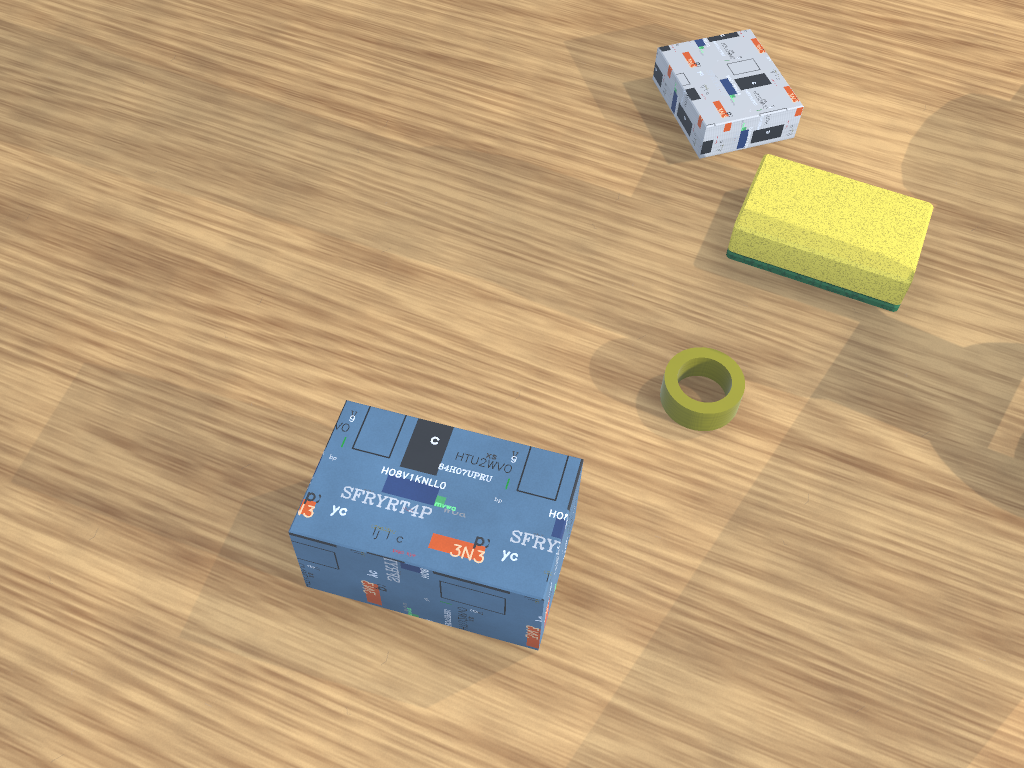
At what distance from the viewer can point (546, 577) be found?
509 millimetres

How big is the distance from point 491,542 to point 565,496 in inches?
1.74

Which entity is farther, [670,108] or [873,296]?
[670,108]

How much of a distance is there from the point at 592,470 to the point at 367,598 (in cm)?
14.7

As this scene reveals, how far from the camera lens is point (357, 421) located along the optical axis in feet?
1.824

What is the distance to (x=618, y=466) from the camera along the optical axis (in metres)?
0.620

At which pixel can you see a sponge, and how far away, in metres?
(830,232), 0.683 metres

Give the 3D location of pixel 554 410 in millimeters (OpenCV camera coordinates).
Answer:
(25, 16, 641)

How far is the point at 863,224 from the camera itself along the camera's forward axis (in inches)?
27.08

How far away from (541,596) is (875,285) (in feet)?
1.041

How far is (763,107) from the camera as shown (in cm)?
74.9

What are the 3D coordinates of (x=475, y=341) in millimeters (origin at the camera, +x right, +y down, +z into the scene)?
(-23, -26, 668)

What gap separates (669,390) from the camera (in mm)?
628

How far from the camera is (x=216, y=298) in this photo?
2.242 ft

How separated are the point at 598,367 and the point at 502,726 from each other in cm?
22.6

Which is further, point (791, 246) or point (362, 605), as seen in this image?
point (791, 246)

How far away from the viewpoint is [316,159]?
75.4 cm

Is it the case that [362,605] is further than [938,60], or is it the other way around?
[938,60]
